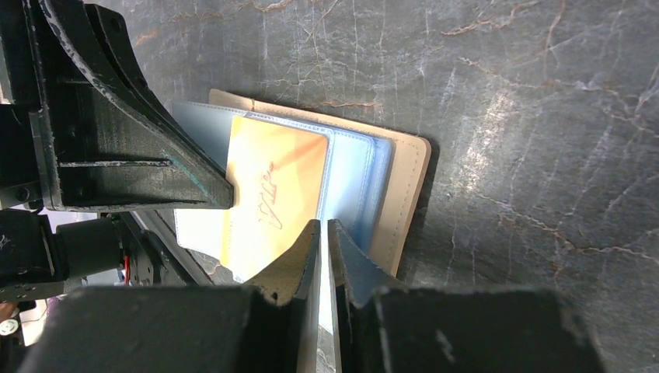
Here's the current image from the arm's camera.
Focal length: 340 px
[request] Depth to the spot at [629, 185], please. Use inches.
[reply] 3.4 inches
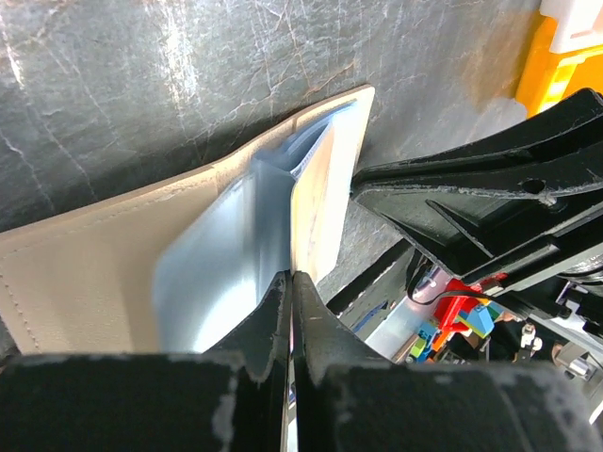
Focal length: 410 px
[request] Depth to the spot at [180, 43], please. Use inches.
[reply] 3.9 inches
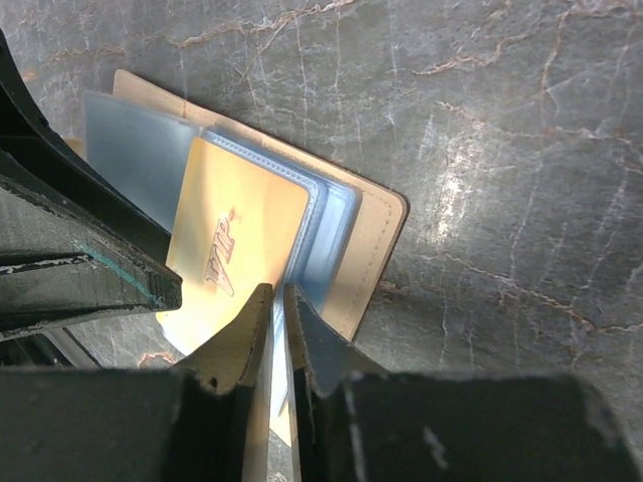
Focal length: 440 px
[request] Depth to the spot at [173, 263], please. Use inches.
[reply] 7.1 inches
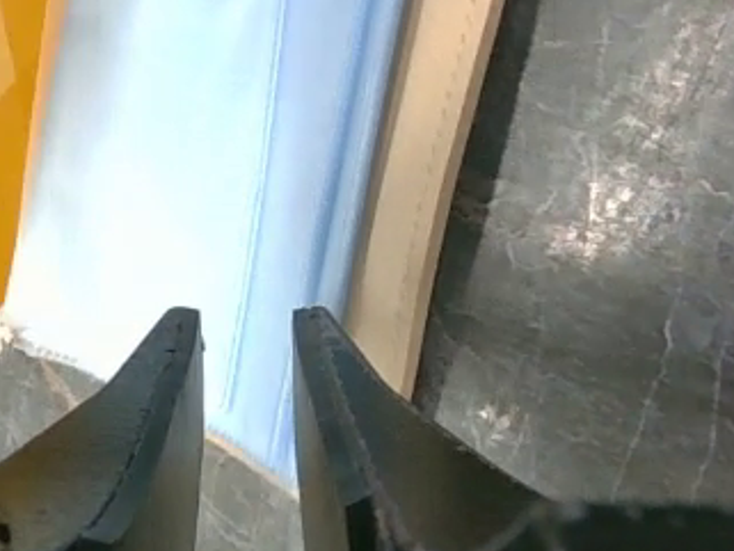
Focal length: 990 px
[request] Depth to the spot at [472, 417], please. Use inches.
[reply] 6.5 inches
